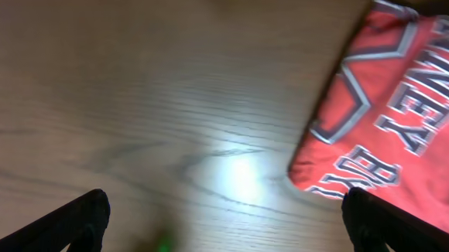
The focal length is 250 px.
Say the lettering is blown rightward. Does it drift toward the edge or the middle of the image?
The edge.
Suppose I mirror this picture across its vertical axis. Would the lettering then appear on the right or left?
Left.
